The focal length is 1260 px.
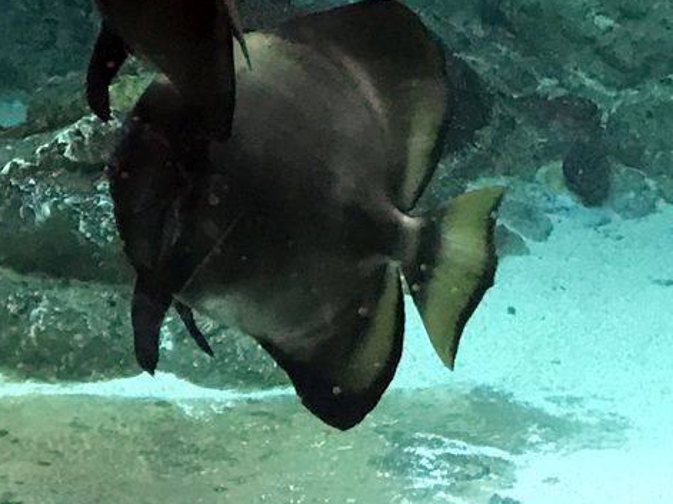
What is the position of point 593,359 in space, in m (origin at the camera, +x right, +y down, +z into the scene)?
(0.99, 0.41, 4.94)

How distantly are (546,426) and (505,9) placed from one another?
116 inches

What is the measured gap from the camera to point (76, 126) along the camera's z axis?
209 inches

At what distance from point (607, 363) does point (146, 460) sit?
182 cm

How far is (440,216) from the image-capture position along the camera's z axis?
1325 millimetres

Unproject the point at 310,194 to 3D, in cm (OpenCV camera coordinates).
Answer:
(-3, -6, 128)

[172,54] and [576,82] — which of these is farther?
[576,82]

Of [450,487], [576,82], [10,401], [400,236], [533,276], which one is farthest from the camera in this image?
[576,82]

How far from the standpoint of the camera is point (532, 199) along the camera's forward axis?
6330 millimetres

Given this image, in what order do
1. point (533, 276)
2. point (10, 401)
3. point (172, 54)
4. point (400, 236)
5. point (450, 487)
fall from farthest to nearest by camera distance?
1. point (533, 276)
2. point (10, 401)
3. point (450, 487)
4. point (400, 236)
5. point (172, 54)

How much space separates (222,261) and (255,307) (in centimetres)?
6

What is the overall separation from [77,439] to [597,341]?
2.07 metres

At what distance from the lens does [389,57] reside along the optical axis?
131 centimetres

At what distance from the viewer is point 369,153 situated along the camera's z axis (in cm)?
132

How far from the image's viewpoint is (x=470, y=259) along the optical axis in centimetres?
134

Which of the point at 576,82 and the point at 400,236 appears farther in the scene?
the point at 576,82

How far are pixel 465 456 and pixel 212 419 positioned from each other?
0.95 meters

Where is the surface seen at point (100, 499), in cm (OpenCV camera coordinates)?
(-73, 76, 395)

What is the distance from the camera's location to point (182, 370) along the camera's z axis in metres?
4.91

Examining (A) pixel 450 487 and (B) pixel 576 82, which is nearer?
(A) pixel 450 487

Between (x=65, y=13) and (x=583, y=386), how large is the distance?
4049 mm

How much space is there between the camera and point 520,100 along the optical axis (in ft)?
21.6

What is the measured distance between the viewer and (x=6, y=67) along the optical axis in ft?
24.2
